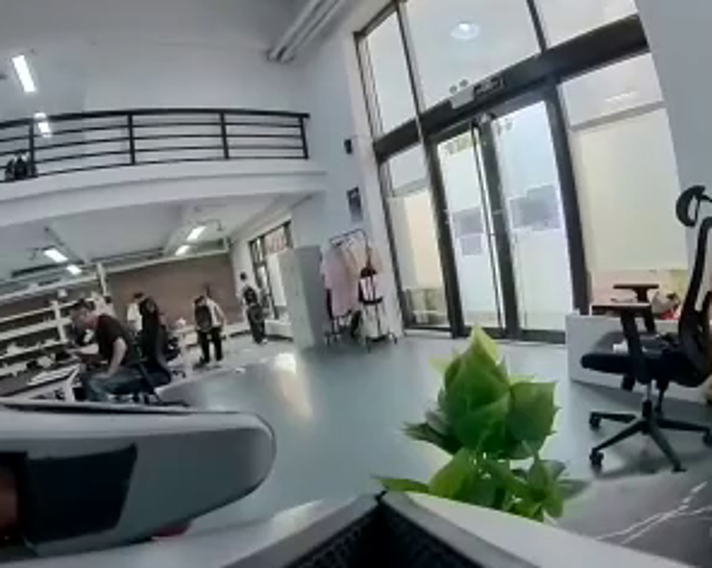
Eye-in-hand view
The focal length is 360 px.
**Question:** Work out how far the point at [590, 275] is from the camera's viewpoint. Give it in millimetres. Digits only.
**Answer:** 2873

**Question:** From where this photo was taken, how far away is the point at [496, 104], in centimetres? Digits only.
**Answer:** 332.9

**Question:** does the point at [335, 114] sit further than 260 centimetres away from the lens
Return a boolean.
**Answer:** true

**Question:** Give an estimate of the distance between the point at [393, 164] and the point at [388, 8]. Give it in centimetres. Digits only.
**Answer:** 205.2

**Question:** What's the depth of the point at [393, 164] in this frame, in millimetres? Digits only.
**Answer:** 4654

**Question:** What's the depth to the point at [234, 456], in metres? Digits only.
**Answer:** 0.096

